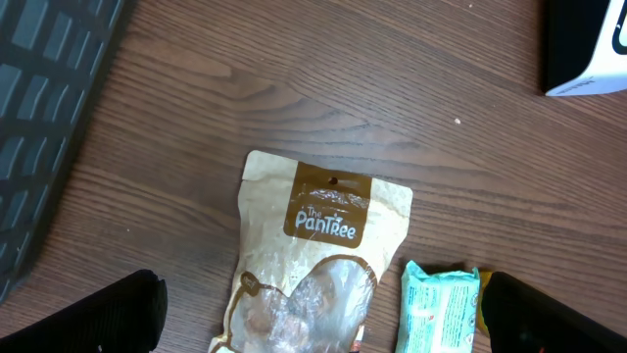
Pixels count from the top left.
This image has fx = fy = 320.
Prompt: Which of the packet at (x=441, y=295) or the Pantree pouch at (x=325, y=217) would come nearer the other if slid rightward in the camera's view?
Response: the Pantree pouch

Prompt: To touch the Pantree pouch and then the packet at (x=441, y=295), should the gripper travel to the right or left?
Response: right

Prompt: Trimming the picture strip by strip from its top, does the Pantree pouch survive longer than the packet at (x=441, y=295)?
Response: no

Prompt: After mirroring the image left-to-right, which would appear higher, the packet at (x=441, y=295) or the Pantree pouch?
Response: the Pantree pouch

